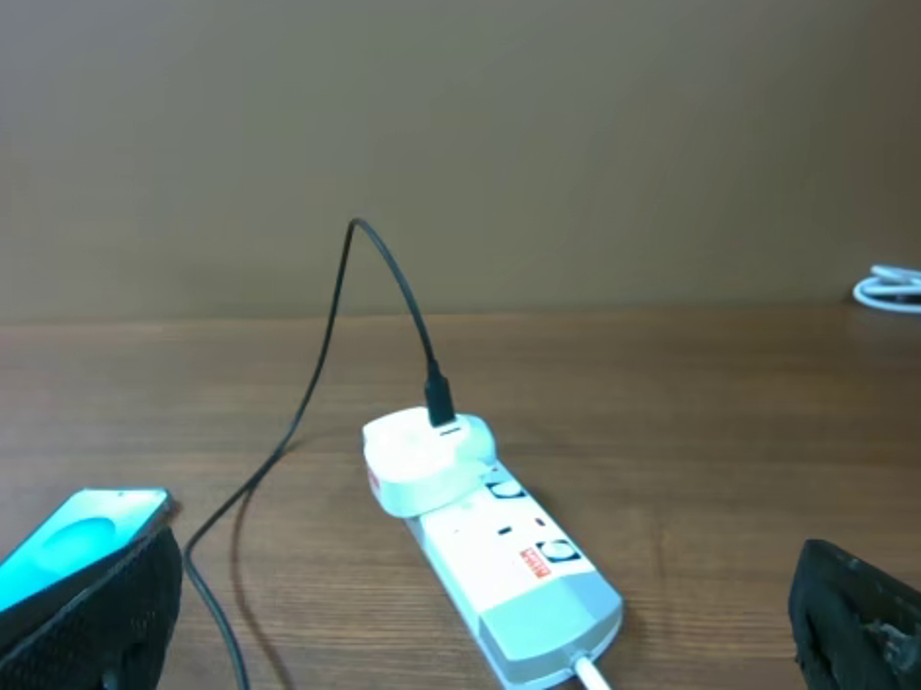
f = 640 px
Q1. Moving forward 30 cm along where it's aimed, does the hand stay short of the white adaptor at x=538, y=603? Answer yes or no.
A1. no

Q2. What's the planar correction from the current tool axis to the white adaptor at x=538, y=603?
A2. Move the gripper 0.02 m to the right and 0.15 m down.

